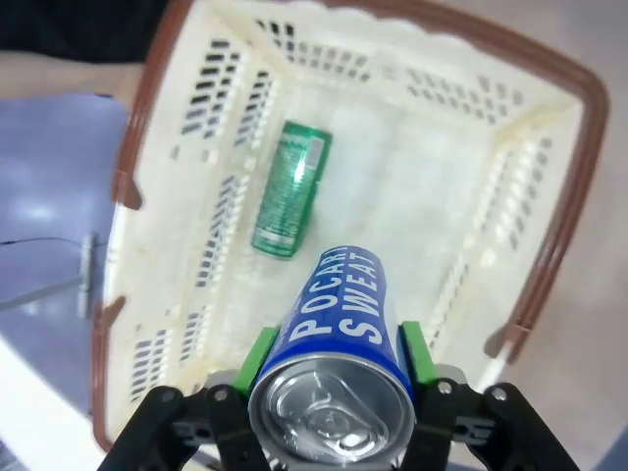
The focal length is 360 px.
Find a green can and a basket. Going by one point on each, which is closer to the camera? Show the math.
Green can: pixel (288, 189), depth ≈ 32.3 cm
Basket: pixel (549, 235), depth ≈ 14.1 cm
Depths: 14.1 < 32.3
Closer to the camera: basket
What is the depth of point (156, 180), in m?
0.223
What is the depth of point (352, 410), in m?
0.098
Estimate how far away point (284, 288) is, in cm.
39.2
